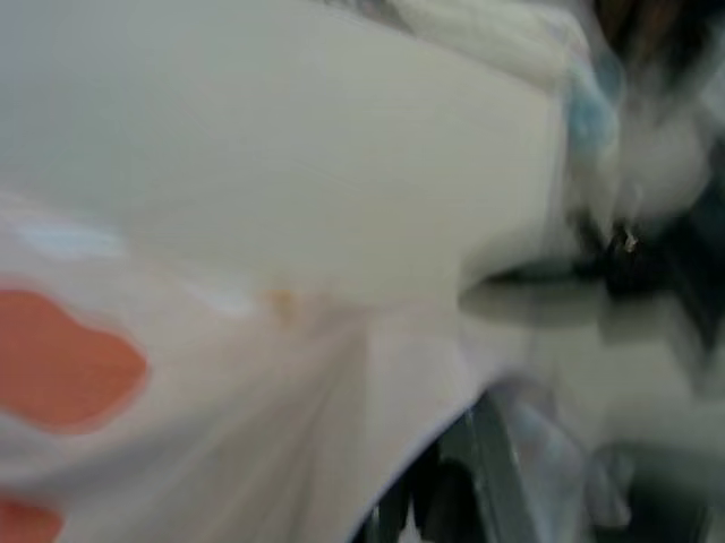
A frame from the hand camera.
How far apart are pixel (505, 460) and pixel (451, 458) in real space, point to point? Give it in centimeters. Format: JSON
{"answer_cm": 0.8}

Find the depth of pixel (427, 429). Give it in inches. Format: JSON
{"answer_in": 2.8}

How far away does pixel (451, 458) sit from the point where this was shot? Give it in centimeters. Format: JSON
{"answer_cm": 6.9}

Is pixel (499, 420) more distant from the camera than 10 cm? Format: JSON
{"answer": false}

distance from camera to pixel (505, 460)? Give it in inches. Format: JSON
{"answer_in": 2.7}

